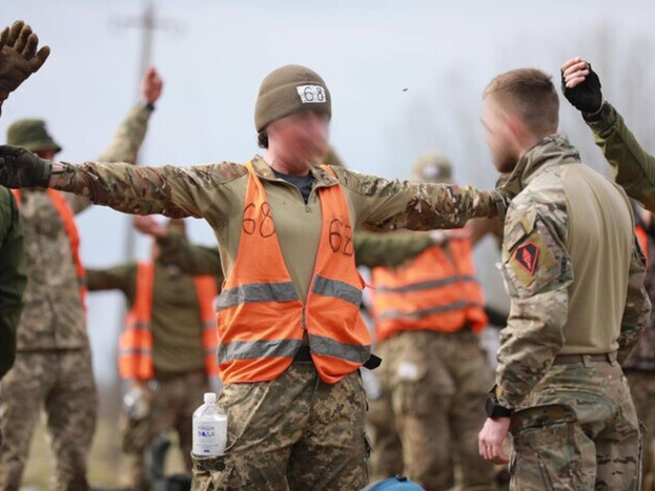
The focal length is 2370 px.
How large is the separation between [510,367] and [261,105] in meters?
1.89

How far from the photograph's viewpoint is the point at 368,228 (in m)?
11.7

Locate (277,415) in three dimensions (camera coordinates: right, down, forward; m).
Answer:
(-0.22, 0.74, 10.27)

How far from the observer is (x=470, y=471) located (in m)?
21.2

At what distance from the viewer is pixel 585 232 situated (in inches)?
399

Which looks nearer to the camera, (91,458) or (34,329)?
(34,329)

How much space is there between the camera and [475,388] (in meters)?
21.5

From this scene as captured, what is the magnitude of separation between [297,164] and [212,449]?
1456 millimetres

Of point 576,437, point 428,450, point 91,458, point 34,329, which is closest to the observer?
point 576,437

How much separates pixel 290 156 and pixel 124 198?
1.04 m

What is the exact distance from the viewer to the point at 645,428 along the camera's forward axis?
36.1 feet

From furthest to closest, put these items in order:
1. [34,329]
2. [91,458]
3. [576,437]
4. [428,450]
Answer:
[91,458] → [428,450] → [34,329] → [576,437]

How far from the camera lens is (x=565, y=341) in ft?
33.2

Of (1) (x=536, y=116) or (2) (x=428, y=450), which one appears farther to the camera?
(2) (x=428, y=450)

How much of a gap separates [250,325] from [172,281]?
1347 cm

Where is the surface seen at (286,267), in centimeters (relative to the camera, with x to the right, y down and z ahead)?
(-18, 10, 1044)

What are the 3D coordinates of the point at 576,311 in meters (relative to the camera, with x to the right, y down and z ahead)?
(1.08, 0.29, 10.24)

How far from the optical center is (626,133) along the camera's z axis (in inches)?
431

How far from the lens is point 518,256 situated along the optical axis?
32.8 ft

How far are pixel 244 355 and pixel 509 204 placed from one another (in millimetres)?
1560

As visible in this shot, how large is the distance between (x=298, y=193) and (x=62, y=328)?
6766 mm

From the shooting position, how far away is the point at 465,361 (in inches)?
854

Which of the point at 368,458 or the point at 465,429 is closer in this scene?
the point at 368,458
